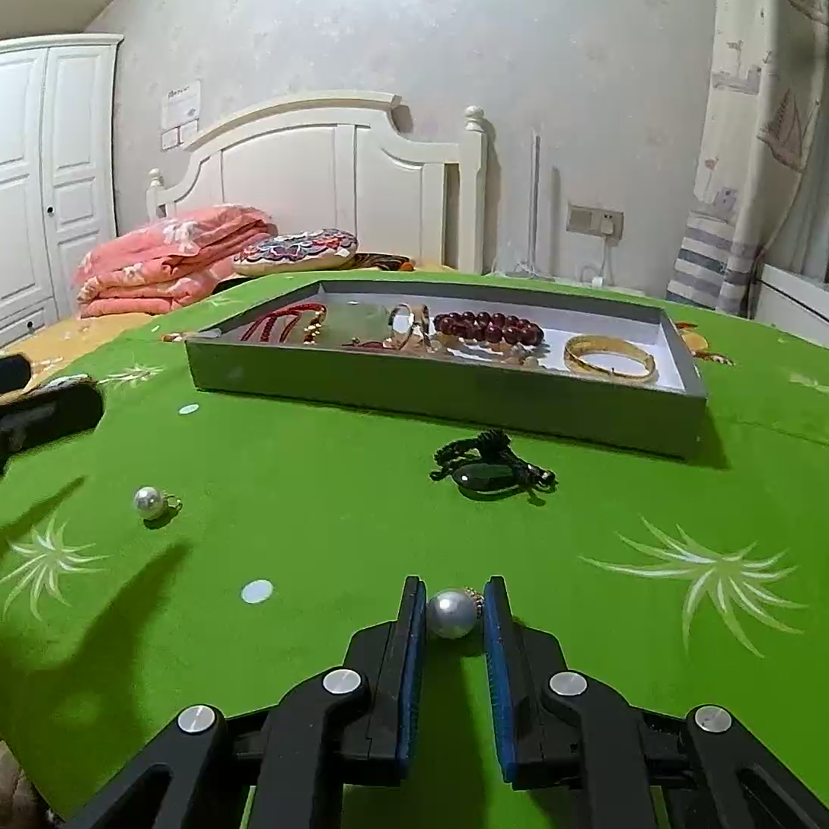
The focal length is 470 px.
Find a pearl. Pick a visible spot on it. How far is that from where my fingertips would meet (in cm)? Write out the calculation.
Where the fingertips would meet: pixel (456, 608), depth ≈ 12.9 cm
Pearl: pixel (451, 616), depth ≈ 11.8 cm
Ahead = object depth - fingertip depth = 11.8 - 12.9 = -1.1 cm
Right of the fingertips ≈ -0.2 cm
Down from the fingertips ≈ -0.1 cm
Distance = sqrt(ahead^2 + right^2 + down^2) = sqrt((-1.1)^2 + (-0.2)^2 + (-0.1)^2) = 1.1 cm
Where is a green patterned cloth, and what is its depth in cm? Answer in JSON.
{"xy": [83, 623], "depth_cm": 11.8}
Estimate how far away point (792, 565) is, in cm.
14.1
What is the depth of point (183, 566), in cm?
14.4
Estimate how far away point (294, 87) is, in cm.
120.8
